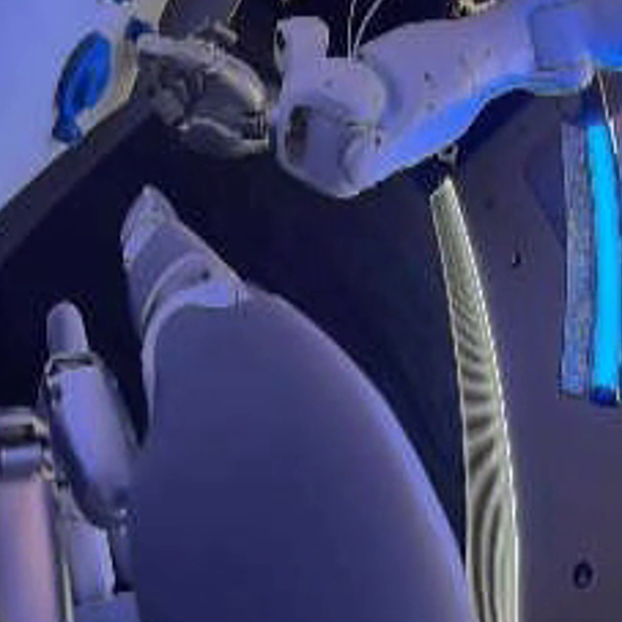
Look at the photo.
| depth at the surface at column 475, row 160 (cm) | 302.0 |
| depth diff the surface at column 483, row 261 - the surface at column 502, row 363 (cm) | 49.0 |
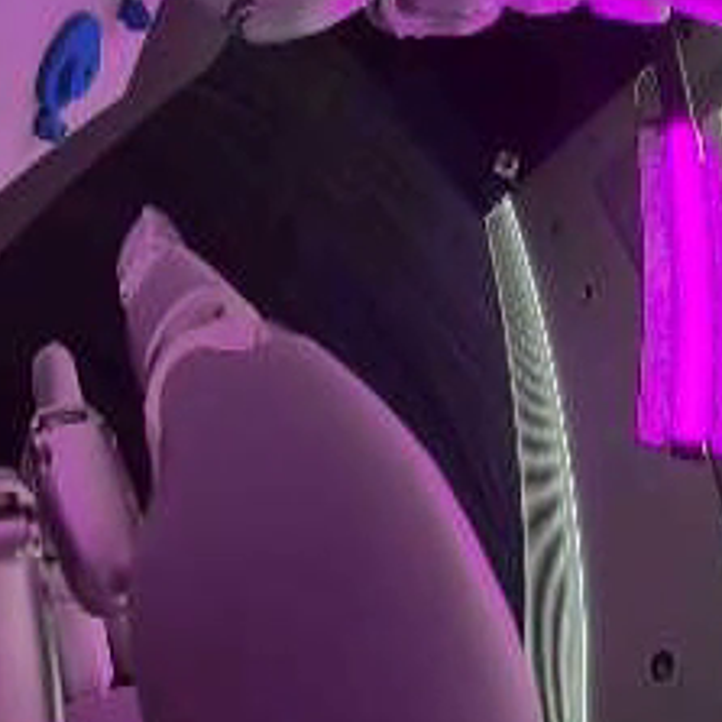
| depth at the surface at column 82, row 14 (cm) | 22.2 |
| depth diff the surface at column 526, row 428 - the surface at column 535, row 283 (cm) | -53.3 |
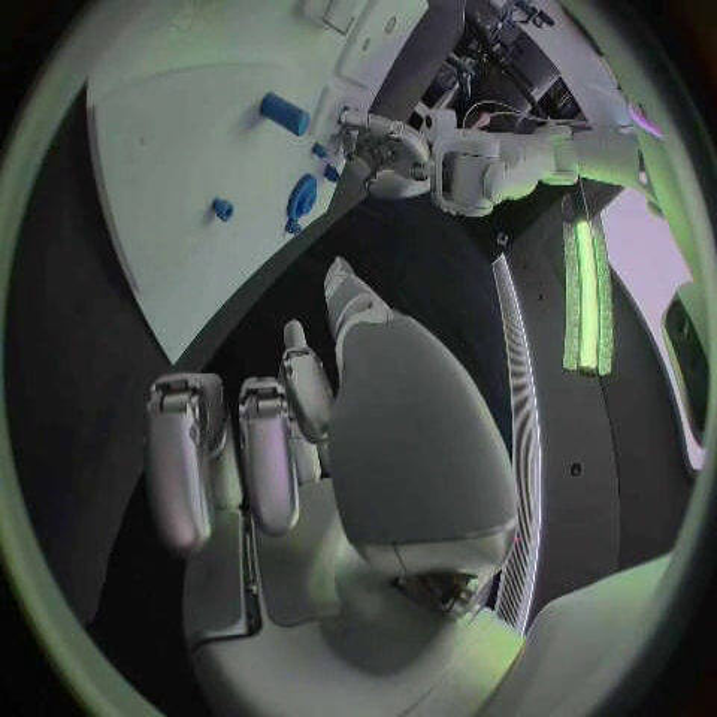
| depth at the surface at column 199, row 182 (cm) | 9.8 |
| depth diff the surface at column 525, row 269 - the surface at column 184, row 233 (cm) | 179.5 |
